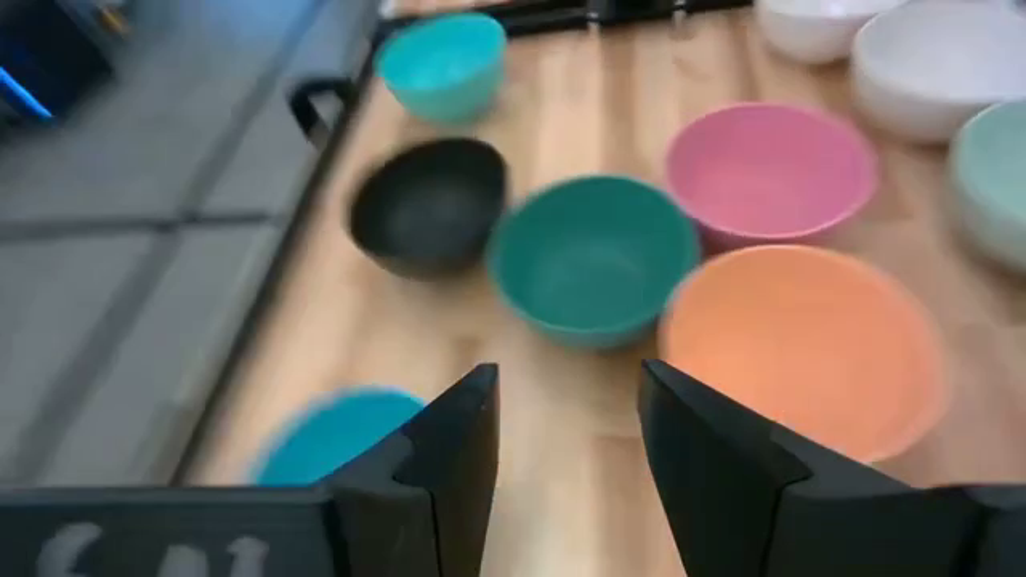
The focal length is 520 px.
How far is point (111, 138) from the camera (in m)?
2.669
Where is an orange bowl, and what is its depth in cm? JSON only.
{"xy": [795, 329], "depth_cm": 37.1}
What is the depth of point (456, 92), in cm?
56.9
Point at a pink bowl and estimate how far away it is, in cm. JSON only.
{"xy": [771, 165], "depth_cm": 46.0}
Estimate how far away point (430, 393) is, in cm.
42.3
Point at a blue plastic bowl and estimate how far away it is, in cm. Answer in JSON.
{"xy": [440, 58], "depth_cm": 65.5}
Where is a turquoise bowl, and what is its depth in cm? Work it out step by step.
Pixel: (593, 250)
Opposite edges: (529, 321), (659, 191)
Size in pixels = √((659 - 529)² + (321 - 191)²) = 184 px
Real size ≈ 14.5 cm
Depth = focal length · real size / size in pixels = 520 · 14.5 / 184 = 41.0 cm
